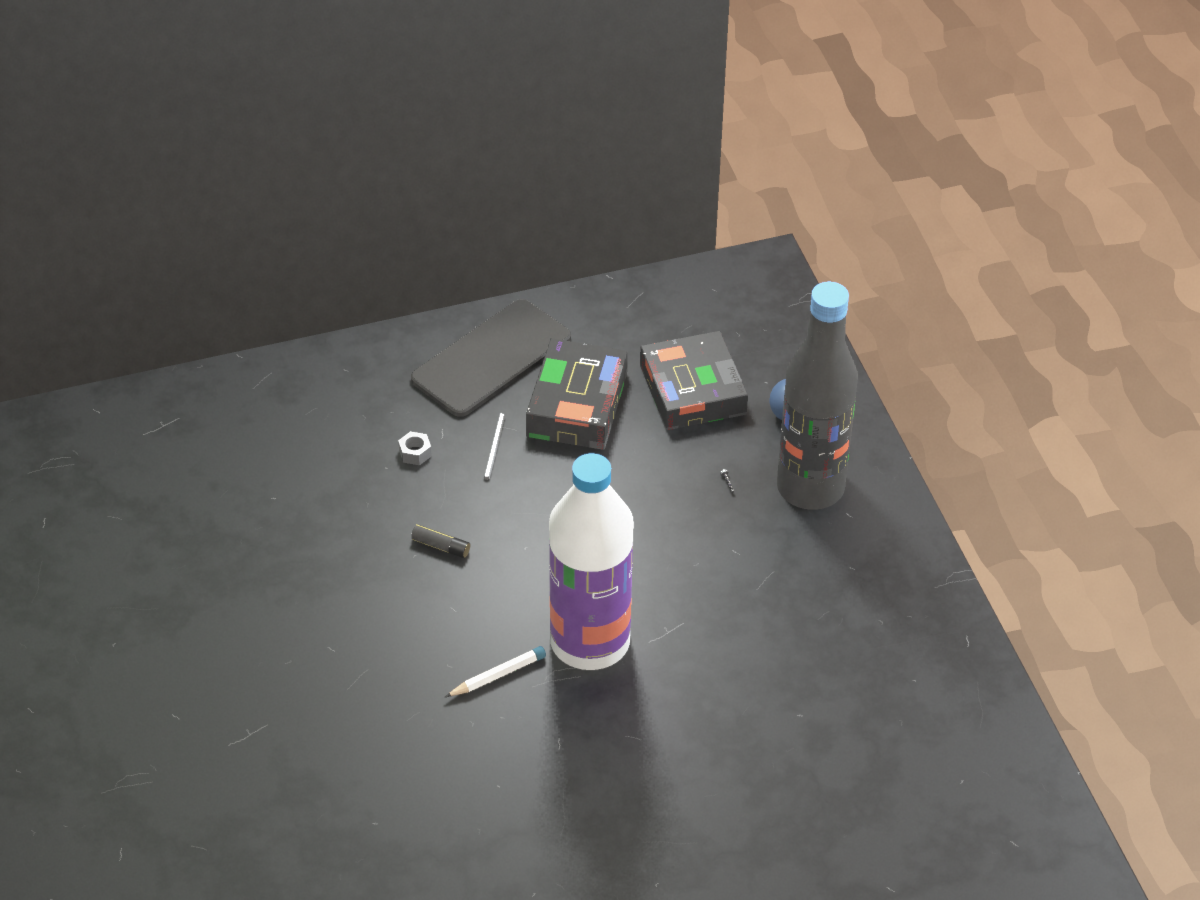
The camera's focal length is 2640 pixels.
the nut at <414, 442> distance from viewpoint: 2.33 m
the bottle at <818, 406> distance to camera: 2.20 m
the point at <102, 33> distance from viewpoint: 2.39 m
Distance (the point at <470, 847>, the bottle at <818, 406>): 0.47 m
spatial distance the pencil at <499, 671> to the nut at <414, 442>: 0.27 m
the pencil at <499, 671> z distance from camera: 2.16 m
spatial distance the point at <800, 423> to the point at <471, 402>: 0.32 m
